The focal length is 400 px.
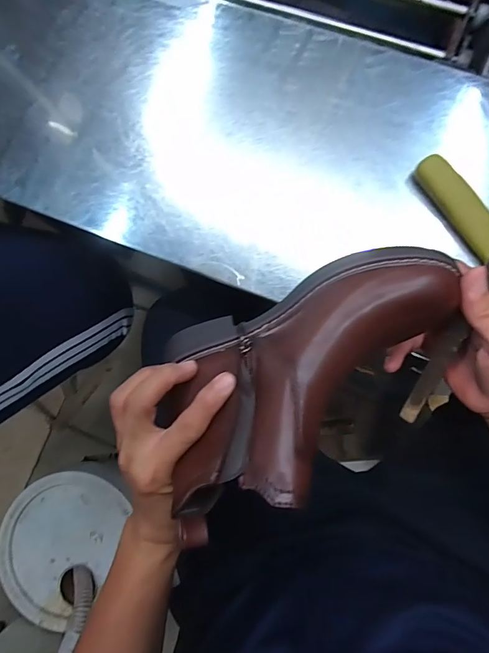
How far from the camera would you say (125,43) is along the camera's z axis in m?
0.46

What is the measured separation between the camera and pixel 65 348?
482mm

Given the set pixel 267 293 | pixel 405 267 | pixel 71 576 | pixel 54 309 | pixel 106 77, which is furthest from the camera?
pixel 71 576

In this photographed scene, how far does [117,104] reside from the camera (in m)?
0.46

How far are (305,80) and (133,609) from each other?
0.53m

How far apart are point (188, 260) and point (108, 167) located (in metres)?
0.15

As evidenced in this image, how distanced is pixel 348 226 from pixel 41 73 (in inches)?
15.70

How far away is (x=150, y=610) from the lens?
0.32 metres

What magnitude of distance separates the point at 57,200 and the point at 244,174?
21.2 centimetres

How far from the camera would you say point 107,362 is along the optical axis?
1.16 meters

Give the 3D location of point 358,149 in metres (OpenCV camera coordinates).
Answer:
(0.123, -0.190, 0.429)

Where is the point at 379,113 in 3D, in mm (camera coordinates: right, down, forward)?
(144, -227, 426)

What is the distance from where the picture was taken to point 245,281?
413mm

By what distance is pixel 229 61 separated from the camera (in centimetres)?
45.1

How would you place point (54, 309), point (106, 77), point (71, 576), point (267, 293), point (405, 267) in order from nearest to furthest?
1. point (405, 267)
2. point (267, 293)
3. point (106, 77)
4. point (54, 309)
5. point (71, 576)

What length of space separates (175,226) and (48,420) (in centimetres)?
95.7

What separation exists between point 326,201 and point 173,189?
0.17 meters

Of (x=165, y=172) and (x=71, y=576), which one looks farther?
(x=71, y=576)

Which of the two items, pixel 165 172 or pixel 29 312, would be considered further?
pixel 29 312

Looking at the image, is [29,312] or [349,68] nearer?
[349,68]

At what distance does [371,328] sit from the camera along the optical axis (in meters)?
0.29

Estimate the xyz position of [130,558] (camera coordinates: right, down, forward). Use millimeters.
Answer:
(-92, 189, 325)

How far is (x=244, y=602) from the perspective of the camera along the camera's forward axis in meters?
0.35
